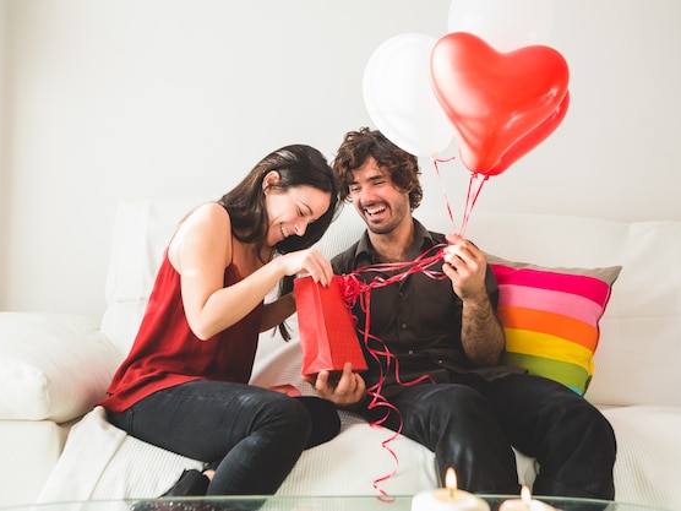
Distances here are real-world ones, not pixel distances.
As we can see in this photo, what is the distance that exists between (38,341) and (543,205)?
166 centimetres

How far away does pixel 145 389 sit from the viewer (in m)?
1.57

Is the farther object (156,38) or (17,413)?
(156,38)

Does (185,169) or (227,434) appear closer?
(227,434)

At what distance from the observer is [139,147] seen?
2.47 m

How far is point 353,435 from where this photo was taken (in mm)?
1567

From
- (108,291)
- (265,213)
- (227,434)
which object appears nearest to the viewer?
(227,434)

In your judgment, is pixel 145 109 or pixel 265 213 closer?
pixel 265 213

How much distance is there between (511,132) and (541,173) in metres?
1.04

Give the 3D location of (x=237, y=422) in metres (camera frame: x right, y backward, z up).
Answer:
(-0.21, -1.42, -0.33)

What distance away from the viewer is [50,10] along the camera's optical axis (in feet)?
8.01

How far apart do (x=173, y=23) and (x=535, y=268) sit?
4.86ft

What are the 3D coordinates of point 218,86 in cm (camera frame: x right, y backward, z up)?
(-42, -246, 58)

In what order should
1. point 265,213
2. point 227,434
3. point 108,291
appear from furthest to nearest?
point 108,291
point 265,213
point 227,434

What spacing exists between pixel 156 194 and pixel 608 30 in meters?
1.65

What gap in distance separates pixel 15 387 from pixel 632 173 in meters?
2.02

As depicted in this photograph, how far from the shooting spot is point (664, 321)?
201 centimetres

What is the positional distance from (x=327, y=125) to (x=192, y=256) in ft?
3.33

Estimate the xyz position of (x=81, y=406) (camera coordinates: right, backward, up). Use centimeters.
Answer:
(-59, -163, -34)

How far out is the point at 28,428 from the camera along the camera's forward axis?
1.53m

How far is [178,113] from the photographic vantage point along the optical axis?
8.08ft

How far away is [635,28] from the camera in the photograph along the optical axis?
2442 millimetres

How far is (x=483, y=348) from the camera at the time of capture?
179cm
